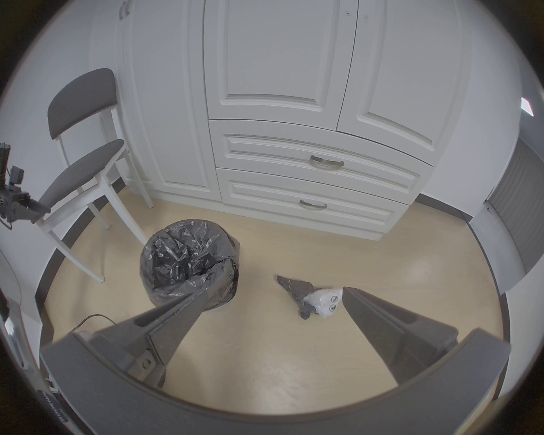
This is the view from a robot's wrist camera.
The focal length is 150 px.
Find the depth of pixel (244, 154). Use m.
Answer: 0.481 m
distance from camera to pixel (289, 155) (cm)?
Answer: 44.9 cm
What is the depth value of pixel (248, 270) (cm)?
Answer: 54.1 cm
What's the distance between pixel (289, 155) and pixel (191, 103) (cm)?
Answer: 37.3 cm
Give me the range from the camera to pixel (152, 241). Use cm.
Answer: 31.8 cm
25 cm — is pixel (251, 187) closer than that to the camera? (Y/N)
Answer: N
